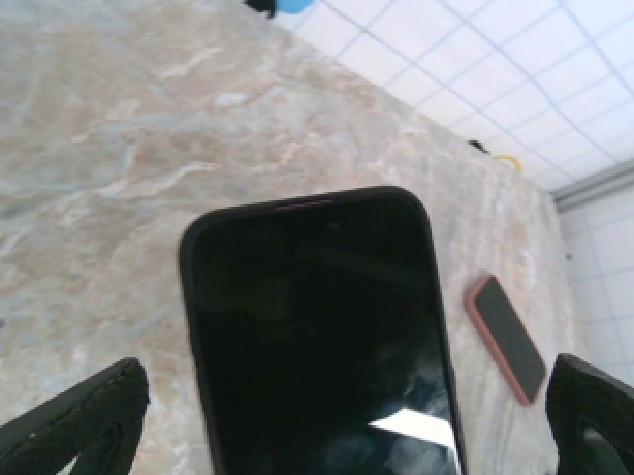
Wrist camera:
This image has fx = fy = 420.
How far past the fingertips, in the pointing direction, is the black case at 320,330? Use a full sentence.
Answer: Moving straight along its axis, the tool tip reaches the level of the black case at 320,330 after 2.3 centimeters.
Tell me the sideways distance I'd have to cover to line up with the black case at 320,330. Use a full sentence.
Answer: Lining my fingers up with the black case at 320,330 takes a sideways move of 0.7 centimeters to the left.
